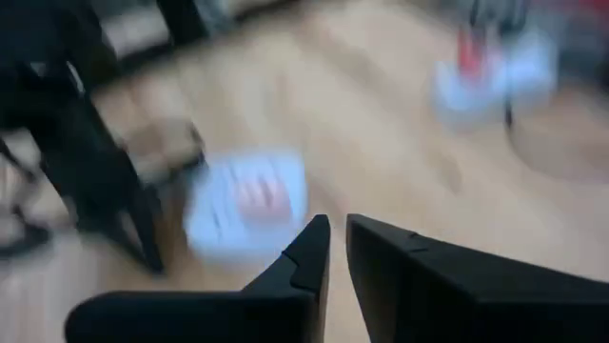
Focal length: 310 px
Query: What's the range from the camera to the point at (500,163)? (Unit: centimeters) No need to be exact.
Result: 34 cm.
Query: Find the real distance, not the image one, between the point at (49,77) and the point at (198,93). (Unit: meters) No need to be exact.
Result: 0.22 m.
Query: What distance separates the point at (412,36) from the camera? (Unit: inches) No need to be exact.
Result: 19 in.
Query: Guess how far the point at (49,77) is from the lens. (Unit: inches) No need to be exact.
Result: 10 in.
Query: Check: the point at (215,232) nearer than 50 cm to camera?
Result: Yes.
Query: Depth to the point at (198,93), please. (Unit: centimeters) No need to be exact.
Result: 46 cm.
